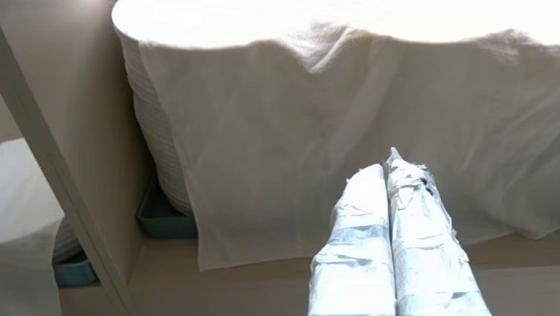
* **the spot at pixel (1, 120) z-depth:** 36.6 in
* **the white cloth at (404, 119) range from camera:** 23.0 in
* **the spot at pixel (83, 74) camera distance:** 23.2 in
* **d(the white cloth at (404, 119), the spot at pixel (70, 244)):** 18.2 in
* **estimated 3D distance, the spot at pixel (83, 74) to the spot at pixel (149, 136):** 4.4 in
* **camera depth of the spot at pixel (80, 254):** 25.9 in
